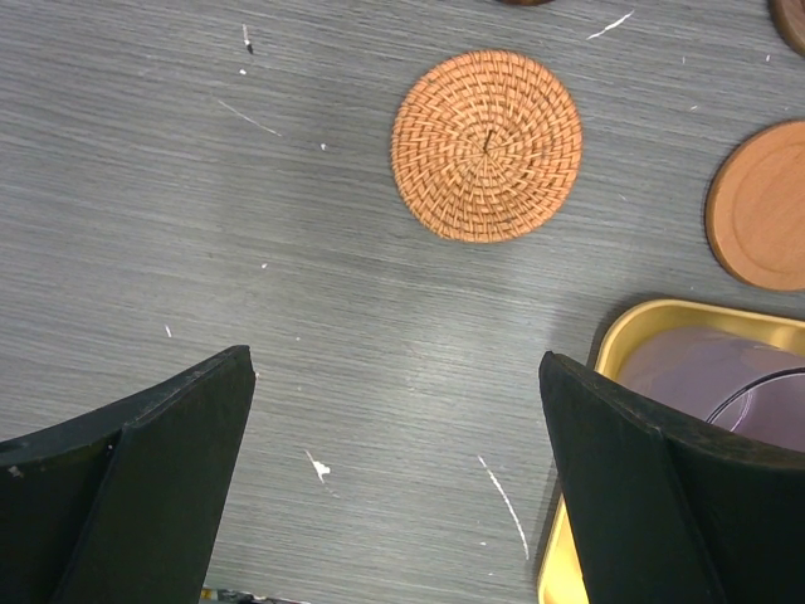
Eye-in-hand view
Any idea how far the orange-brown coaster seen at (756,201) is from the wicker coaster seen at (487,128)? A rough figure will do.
0.15 metres

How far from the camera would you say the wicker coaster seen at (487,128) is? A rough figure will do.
0.25 metres

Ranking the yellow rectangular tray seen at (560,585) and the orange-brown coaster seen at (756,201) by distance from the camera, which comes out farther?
The yellow rectangular tray

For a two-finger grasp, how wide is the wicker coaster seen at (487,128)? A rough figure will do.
0.10 metres

